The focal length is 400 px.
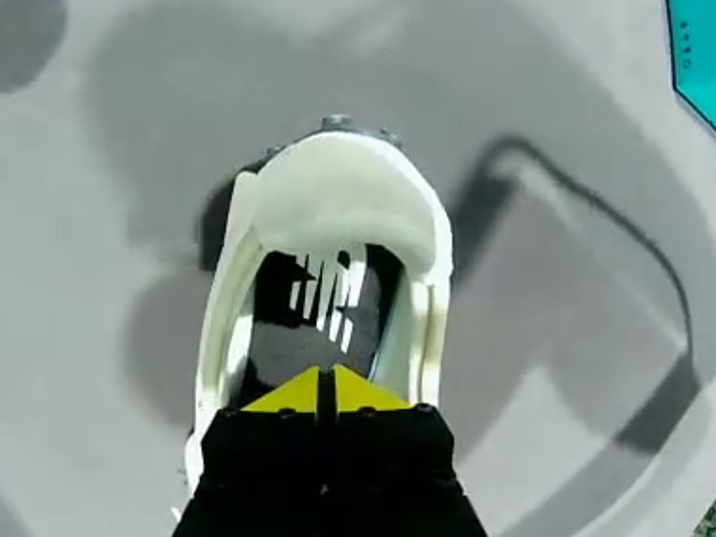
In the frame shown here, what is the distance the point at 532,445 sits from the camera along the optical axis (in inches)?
10.13

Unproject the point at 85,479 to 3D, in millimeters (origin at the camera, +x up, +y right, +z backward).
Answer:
(-151, -179, -198)

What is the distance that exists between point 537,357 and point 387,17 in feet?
0.74

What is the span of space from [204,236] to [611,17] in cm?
32.4

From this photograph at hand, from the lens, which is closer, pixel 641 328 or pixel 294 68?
pixel 294 68

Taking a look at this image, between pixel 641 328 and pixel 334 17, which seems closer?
pixel 334 17

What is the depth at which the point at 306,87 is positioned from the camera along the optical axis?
18.6 cm

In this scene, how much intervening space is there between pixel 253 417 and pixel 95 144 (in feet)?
0.57

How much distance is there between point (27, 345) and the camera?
17.7 cm

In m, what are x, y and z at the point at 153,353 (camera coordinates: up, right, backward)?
(-0.049, -0.109, -0.194)

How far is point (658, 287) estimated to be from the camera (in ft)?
0.85

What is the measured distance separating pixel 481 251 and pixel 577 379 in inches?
5.32

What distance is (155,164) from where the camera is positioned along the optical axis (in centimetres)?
17.7

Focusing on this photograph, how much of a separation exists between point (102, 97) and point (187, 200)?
0.08 meters

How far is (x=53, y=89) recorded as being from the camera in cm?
15.6

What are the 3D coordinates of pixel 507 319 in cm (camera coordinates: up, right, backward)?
(-3.2, 9.1, -23.1)

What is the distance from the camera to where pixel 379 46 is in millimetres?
189

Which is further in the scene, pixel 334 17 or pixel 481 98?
pixel 481 98

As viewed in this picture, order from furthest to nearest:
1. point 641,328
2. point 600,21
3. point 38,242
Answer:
point 641,328 → point 600,21 → point 38,242

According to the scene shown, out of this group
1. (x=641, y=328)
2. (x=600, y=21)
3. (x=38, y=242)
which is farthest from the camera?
(x=641, y=328)

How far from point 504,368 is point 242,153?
199 mm

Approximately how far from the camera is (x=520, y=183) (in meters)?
0.22

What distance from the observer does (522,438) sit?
254mm
